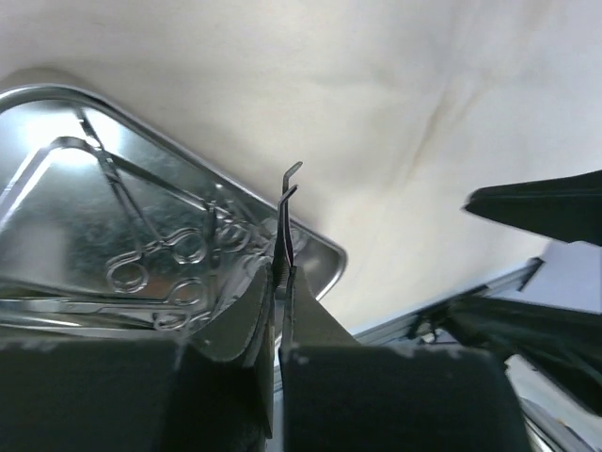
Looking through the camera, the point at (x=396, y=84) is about 260 mm away.
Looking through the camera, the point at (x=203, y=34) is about 175 mm away.
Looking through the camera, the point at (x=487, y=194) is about 170 mm away.
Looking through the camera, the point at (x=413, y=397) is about 30 mm away.
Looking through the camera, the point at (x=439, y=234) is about 445 mm away.
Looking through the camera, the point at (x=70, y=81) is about 158 mm away.
